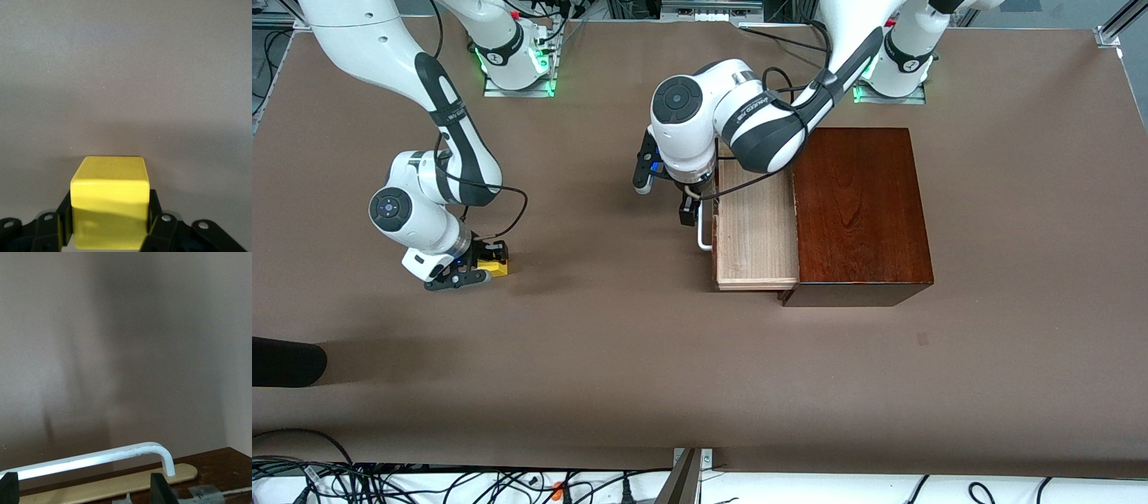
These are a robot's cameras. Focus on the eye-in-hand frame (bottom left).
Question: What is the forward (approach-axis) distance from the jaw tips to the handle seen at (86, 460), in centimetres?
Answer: Roughly 3 cm.

